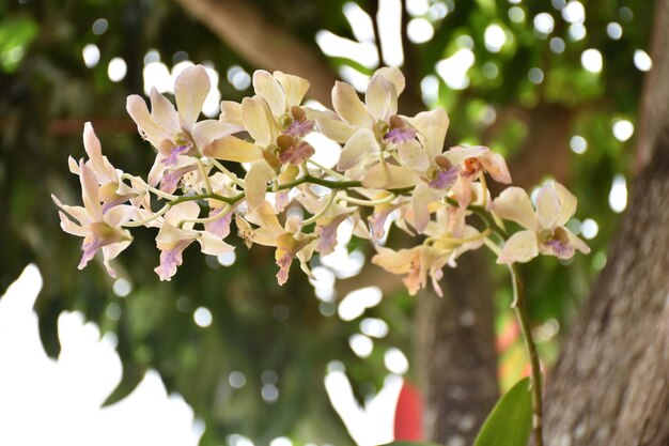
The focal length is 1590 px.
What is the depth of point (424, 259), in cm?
102.2
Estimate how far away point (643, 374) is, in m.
1.20
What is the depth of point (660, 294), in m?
1.26
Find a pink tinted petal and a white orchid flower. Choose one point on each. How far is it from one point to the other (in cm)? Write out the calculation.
Pink tinted petal: at (191, 94), depth: about 90.8 cm
White orchid flower: at (539, 224), depth: about 97.9 cm
Gap across the image: about 22.0 cm
Depth gap = 97.9 - 90.8 = 7.1 cm
Total distance = sqrt(gap across the image^2 + depth gap^2) = sqrt(22.0^2 + 7.1^2) = 23.1 cm
